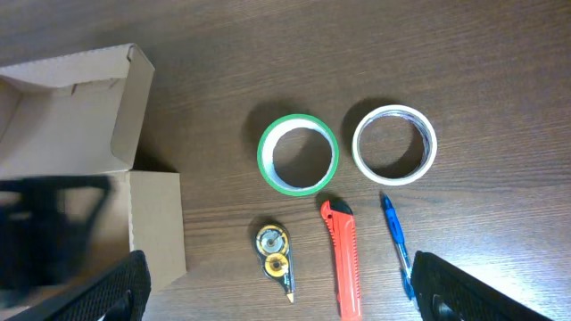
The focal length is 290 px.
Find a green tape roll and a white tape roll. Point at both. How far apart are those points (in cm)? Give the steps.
Green tape roll: at (298, 120), depth ≈ 32.2 cm
White tape roll: at (399, 111), depth ≈ 32.9 cm
Gap in the image plane ≈ 11.6 cm
Depth gap = 32.9 - 32.2 = 0.7 cm
Total distance = √(gap in the image plane² + depth gap²) = √(11.6² + 0.7²) = 11.6 cm
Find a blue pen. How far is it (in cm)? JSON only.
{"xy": [393, 223], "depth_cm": 33.3}
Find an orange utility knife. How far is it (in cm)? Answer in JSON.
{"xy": [335, 210], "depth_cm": 33.9}
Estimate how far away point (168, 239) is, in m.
0.347
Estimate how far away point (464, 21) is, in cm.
34.1
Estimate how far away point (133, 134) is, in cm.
31.6
